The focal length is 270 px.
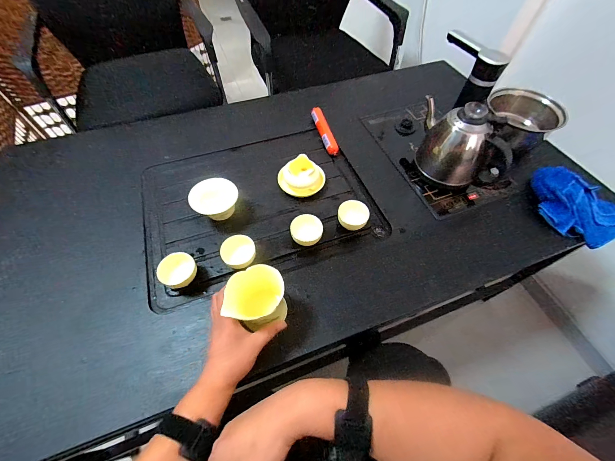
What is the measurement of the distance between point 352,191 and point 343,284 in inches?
8.73

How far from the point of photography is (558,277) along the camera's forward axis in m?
0.953

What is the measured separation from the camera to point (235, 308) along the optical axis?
13.84 inches

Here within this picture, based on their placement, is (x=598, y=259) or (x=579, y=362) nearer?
(x=598, y=259)

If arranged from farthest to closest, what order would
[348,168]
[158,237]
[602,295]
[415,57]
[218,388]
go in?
[415,57] > [602,295] > [348,168] > [158,237] > [218,388]

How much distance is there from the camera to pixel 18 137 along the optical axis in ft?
3.484

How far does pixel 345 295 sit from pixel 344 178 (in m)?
0.277

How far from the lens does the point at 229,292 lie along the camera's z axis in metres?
0.359

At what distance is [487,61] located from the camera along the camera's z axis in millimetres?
541

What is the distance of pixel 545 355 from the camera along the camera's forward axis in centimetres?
98.6

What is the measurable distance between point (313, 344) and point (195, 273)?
0.756 feet

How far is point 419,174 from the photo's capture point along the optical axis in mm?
620

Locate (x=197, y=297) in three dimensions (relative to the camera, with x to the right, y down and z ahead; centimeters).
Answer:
(-19.4, 11.8, 47.7)

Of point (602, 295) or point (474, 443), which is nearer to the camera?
point (474, 443)

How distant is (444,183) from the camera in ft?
1.970

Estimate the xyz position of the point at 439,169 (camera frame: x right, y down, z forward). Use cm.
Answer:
(29.1, -13.5, 59.8)

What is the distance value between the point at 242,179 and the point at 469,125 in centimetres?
47.2

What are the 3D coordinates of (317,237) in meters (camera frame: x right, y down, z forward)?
(0.018, 0.013, 0.496)

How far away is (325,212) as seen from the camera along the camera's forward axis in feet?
1.878

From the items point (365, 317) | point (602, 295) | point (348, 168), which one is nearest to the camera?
point (365, 317)

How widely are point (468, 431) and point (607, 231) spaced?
1.759ft

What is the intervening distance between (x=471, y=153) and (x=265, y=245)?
458 millimetres

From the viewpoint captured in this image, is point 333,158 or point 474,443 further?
point 333,158
